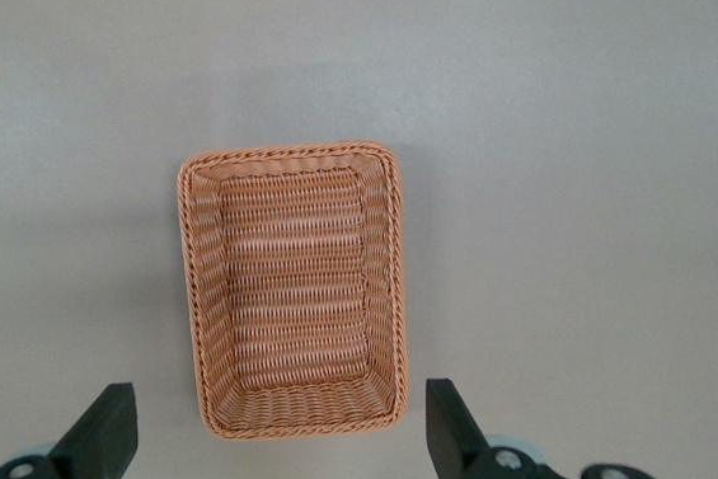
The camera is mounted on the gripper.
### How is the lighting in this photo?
The lighting is soft and fairly even, with only faint shadows on the surface.

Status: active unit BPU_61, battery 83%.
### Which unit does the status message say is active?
The active unit is BPU_61.

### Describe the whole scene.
An empty, rectangular woven basket in an orange-brown colour sits on a plain grey surface, seen from above. Two dark gripper fingers reach in from the bottom left and bottom right of the view. Nothing else is on the surface.

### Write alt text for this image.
Top-down view of an empty orange-brown woven basket on a grey surface, with two black gripper fingers at the bottom edge.

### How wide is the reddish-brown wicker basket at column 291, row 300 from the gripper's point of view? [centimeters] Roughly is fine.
24 centimetres

